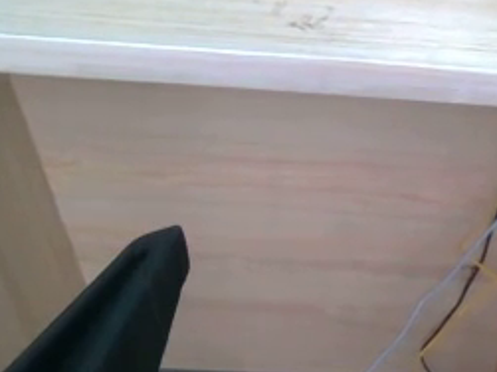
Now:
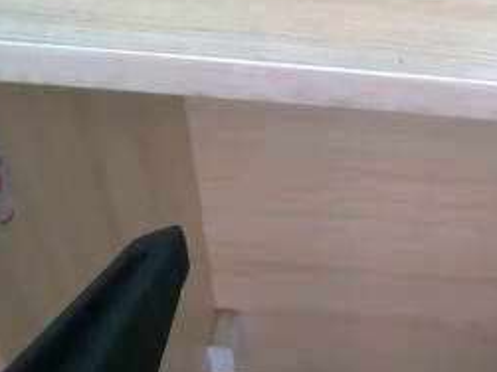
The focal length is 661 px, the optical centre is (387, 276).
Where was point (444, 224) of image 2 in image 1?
[293, 207]
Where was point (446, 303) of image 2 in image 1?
[314, 288]
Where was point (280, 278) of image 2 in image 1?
hidden
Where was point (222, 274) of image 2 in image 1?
[84, 261]
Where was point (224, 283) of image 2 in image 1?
[91, 269]
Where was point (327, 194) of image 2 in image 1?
[170, 178]
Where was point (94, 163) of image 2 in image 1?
out of view
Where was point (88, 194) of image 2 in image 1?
out of view
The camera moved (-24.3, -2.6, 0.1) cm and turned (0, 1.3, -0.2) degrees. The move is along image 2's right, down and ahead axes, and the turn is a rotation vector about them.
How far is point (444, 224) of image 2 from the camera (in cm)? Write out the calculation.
Same point in image 1: (293, 207)
Lens distortion: small
With the camera's turn undone = (293, 207) rotated by (0, -1.3, 0.2) degrees = (278, 206)
Shift in x = 278 − 444 = -166 px
Pixels from centre = 278 − 387 = -109 px
Depth = (focal length × move right − pixels from centre × move ahead) / shift = (661 × (-24.3) − (-109) × 0.1) / (-166) = (-16062.3 − (-10.9)) / (-166) = -16051.4 / (-166) = 96.7 cm
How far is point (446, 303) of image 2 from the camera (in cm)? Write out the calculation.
Same point in image 1: (314, 288)
Lens distortion: small
With the camera's turn undone = (314, 288) rotated by (0, -1.3, 0.2) degrees = (299, 288)
Shift in x = 299 − 446 = -147 px
Pixels from centre = 299 − 387 = -88 px
Depth = (focal length × move right − pixels from centre × move ahead) / shift = (661 × (-24.3) − (-88) × 0.1) / (-147) = (-16062.3 − (-8.8)) / (-147) = -16053.5 / (-147) = 109.2 cm
